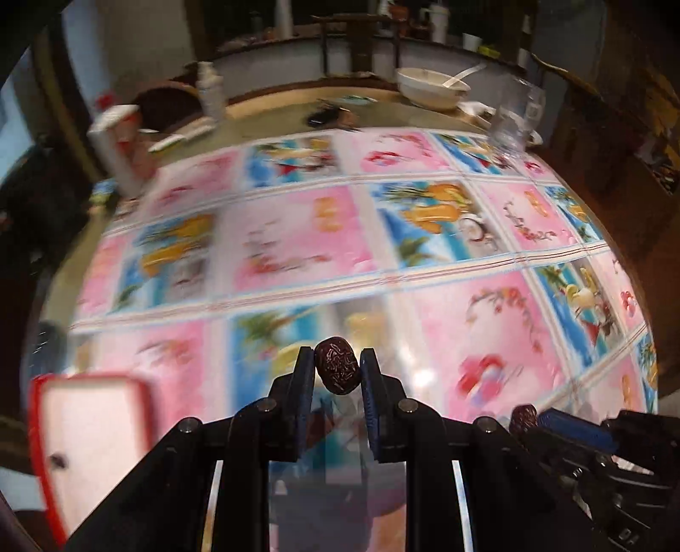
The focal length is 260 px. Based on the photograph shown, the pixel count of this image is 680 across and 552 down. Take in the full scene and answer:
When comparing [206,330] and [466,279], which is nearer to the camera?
[206,330]

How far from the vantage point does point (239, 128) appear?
1.322ft

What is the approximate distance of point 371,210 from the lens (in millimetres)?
261

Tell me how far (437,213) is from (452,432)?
0.240 m

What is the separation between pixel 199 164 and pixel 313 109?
248mm

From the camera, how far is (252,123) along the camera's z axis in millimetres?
409

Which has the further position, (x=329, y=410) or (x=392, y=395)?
(x=329, y=410)

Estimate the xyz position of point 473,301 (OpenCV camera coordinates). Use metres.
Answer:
(0.117, 0.012, 0.204)

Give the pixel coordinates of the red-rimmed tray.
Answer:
(89, 429)

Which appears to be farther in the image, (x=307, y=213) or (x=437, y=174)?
(x=437, y=174)

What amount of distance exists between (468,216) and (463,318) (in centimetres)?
12.8

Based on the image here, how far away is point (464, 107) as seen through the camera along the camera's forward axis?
497 mm

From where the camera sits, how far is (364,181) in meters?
0.288

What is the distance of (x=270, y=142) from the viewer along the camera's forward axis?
355mm

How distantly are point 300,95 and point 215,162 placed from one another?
38.6cm

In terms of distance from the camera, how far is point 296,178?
29.4 cm

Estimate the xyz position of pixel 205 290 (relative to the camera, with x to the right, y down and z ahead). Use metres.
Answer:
(-0.118, 0.003, 0.215)

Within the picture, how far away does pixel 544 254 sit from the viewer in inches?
9.09
